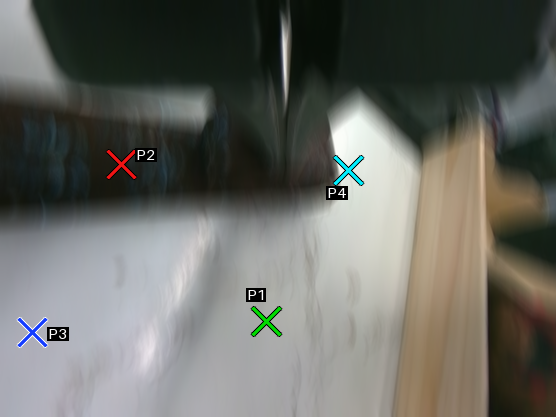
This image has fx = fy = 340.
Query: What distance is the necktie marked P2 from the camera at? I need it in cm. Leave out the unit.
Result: 12.9
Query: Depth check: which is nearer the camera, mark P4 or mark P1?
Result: mark P1
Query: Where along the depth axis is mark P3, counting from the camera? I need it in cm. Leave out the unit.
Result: 10.9
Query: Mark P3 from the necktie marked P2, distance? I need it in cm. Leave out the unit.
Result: 6.3
